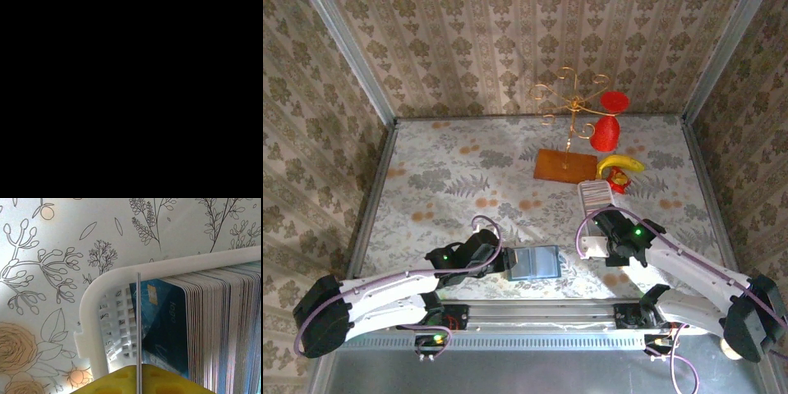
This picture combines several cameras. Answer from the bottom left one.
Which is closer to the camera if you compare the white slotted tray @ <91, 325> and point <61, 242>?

The white slotted tray @ <91, 325>

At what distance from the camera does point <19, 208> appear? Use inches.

4.2 inches

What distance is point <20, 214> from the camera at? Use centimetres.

10.6 centimetres

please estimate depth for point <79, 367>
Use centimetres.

14.9 centimetres

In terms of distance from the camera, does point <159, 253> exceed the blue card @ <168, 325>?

Yep

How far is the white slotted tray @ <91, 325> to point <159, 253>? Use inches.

2.7 inches

